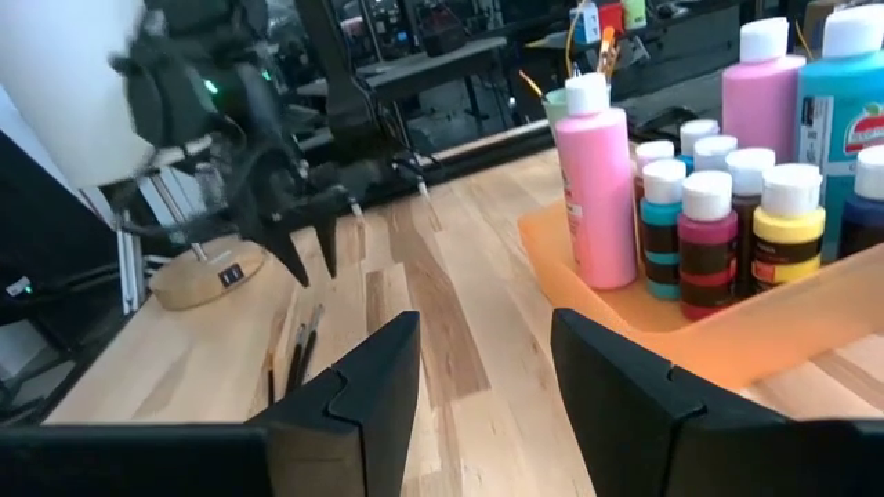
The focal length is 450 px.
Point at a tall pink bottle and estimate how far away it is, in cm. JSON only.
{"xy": [590, 131], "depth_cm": 30.3}
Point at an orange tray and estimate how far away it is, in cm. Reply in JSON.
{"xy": [808, 316], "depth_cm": 23.6}
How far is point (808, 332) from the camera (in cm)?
24.3
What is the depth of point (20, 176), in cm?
180.2
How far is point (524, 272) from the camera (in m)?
0.421
